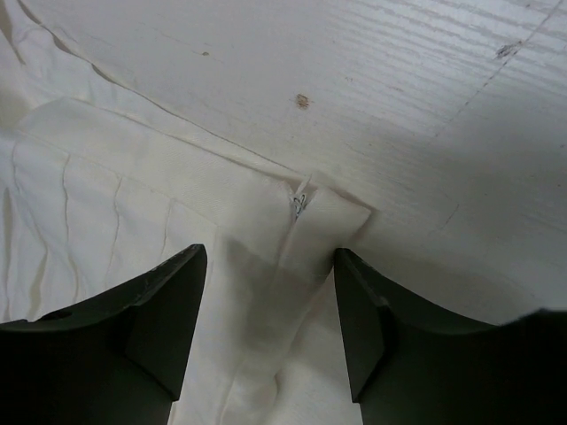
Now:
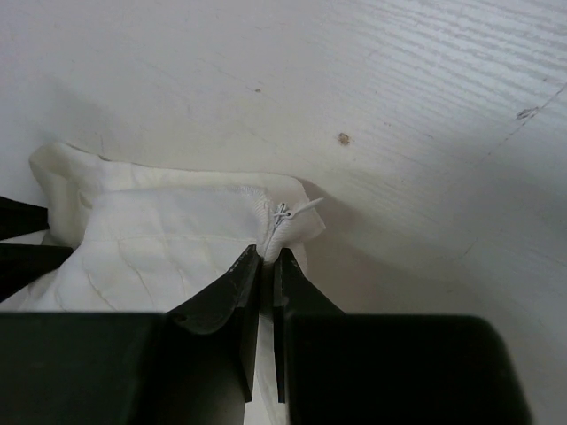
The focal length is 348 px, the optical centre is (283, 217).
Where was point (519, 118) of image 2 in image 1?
[499, 57]
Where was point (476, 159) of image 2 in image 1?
[451, 112]
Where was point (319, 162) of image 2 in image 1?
[277, 130]
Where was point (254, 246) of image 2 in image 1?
moved
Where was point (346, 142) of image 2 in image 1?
[305, 105]
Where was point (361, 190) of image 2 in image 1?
[325, 159]
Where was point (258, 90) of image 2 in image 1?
[205, 53]
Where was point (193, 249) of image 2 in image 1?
[154, 238]
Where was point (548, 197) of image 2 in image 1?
[537, 150]
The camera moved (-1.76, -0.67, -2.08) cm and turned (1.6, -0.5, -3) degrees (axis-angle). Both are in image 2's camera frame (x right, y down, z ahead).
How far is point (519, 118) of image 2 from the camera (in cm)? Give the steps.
In image 1: (499, 57)
Lens distortion: small
With the camera's turn undone = (499, 57) rotated by (-1.6, 0.5, 3) degrees = (508, 79)
Disparity in y = 79 − 118 = -39 px
Pixels from centre = 79 − 217 = -138 px
Depth = (focal length × move down − pixels from centre × move ahead) ÷ disparity = (348 × (-0.67) − (-138) × (-2.08)) ÷ (-39) = (-233.16 − 287.04) ÷ (-39) = -520.2 ÷ (-39) = 13.3 cm
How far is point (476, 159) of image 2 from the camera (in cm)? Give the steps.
In image 1: (451, 112)
Lens distortion: small
With the camera's turn undone = (451, 112) rotated by (-1.6, 0.5, 3) degrees = (458, 131)
Disparity in y = 131 − 159 = -28 px
Pixels from centre = 131 − 217 = -86 px
Depth = (focal length × move down − pixels from centre × move ahead) ÷ disparity = (348 × (-0.67) − (-86) × (-2.08)) ÷ (-28) = (-233.16 − 178.88) ÷ (-28) = -412.04 ÷ (-28) = 14.7 cm
